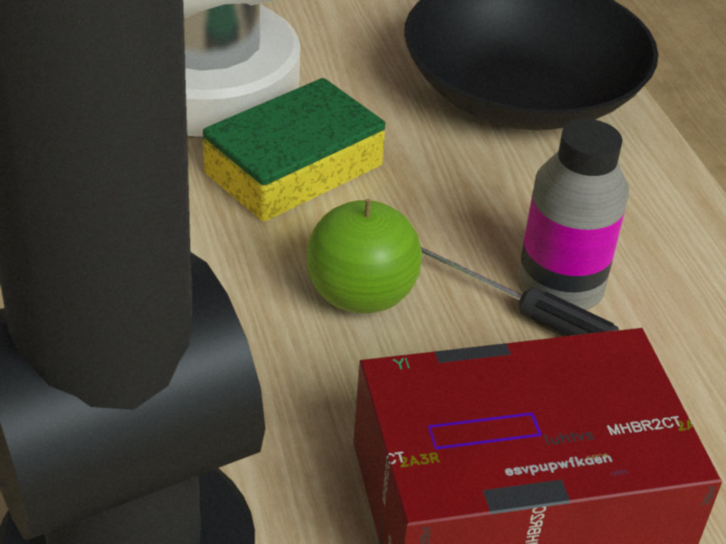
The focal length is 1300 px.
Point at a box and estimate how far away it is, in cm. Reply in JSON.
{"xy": [532, 445], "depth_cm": 54.2}
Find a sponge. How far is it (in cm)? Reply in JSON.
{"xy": [293, 148], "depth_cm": 72.8}
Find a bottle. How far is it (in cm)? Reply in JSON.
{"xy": [575, 215], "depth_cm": 64.4}
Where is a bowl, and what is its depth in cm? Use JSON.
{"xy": [532, 57], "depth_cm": 86.4}
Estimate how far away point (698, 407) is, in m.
0.643
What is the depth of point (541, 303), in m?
0.669
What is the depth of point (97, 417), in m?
0.427
